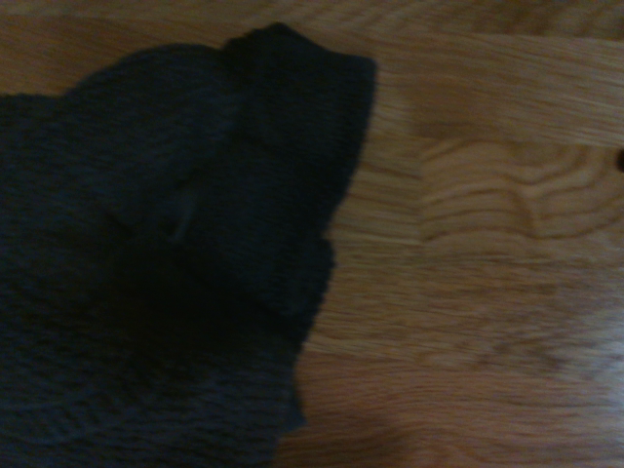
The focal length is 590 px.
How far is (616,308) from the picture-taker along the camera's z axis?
0.872 ft

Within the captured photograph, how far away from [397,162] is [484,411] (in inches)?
4.67

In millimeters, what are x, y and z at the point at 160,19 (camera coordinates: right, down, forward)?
(-74, -105, 290)

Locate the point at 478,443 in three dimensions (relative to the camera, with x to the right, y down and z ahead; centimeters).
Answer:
(7.3, 9.1, 25.9)

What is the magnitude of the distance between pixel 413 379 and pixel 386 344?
19 millimetres

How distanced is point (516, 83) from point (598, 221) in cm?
7.4

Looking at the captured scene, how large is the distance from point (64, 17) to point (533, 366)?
0.910 feet

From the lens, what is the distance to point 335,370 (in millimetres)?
267

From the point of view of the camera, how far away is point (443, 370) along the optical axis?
0.870 ft

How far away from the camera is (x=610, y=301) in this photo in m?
0.266

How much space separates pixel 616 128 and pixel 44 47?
0.275 m

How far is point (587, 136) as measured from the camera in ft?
0.896

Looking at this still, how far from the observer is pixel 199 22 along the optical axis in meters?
0.290

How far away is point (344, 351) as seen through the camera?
0.880 ft

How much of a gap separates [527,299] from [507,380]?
37mm

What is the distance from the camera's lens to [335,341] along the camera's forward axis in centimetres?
26.9

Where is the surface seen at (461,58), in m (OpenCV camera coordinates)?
(0.070, -0.083, 0.279)

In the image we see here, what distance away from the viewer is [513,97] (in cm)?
27.6
